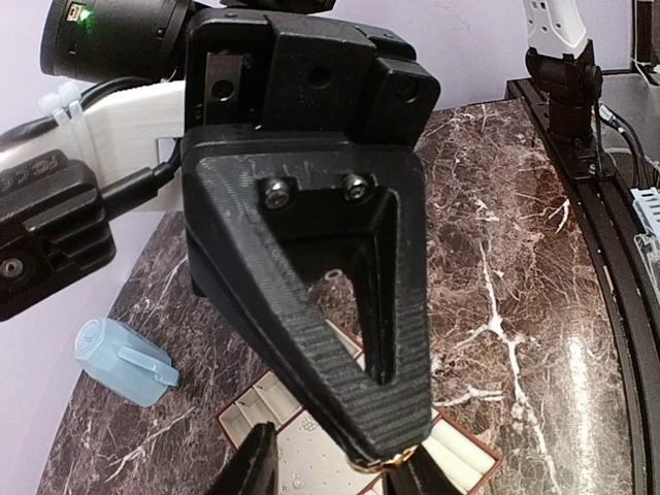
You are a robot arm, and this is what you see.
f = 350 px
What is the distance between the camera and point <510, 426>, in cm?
Around 22.9 centimetres.
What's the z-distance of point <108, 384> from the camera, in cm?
Around 33.3 centimetres.
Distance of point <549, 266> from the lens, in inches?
Around 11.9 inches.
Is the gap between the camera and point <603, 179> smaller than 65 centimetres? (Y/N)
Y.
